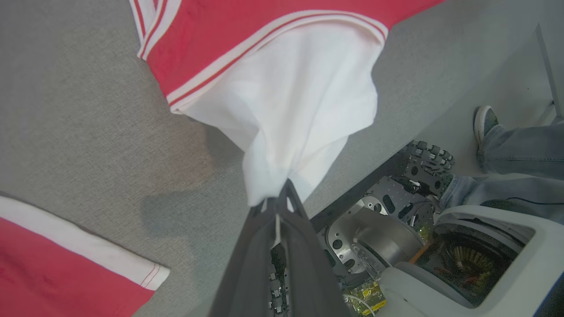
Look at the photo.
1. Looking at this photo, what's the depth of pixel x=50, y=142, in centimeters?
About 17.6 cm
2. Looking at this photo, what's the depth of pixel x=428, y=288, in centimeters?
About 29.4 cm
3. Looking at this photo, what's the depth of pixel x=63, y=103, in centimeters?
About 17.6 cm
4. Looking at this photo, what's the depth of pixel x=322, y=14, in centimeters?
About 12.3 cm
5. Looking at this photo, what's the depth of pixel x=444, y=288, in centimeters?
About 28.9 cm
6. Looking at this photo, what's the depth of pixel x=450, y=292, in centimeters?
About 28.3 cm
